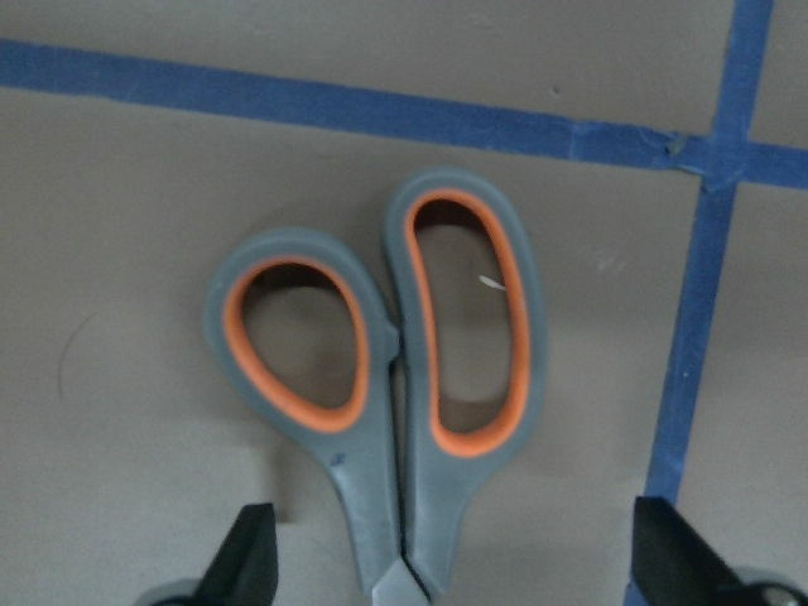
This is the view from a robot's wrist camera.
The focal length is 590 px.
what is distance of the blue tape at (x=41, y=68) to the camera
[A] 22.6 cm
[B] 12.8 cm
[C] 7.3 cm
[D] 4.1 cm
B
